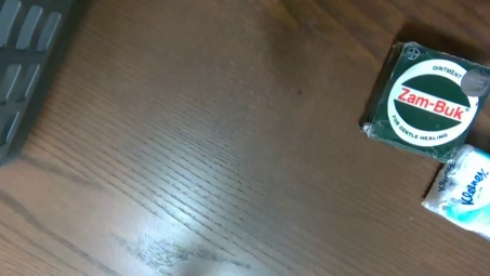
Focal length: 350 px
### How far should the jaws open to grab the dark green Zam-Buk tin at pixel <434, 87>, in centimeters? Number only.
6.4

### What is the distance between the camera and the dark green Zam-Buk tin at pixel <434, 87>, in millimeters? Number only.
226

